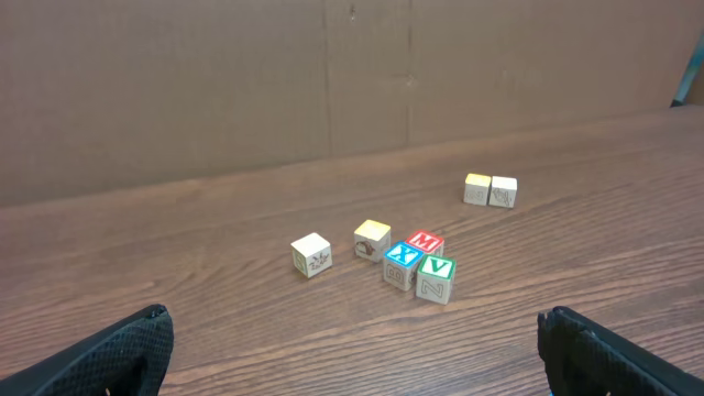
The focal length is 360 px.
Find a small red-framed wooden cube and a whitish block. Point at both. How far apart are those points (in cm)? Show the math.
Small red-framed wooden cube: pixel (424, 240), depth ≈ 36.4 cm
Whitish block: pixel (311, 246), depth ≈ 36.2 cm
Offset in the image plane ≈ 11.4 cm
Depth offset = 36.4 - 36.2 = 0.2 cm
Total distance = sqrt(offset in the image plane^2 + depth offset^2) = sqrt(11.4^2 + 0.2^2) = 11.4 cm
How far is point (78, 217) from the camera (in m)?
0.490
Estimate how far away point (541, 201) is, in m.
0.479
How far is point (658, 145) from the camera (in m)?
0.632
